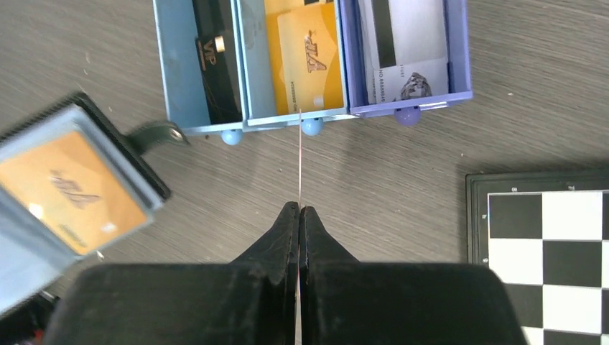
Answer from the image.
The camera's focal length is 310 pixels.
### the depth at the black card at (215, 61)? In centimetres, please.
28.4 centimetres

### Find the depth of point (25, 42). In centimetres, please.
39.1 centimetres

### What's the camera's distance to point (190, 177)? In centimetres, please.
34.3 centimetres

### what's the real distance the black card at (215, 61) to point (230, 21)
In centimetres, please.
3.7 centimetres

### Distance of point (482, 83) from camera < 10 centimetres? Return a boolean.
False

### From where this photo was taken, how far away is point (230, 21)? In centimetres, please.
27.5 centimetres

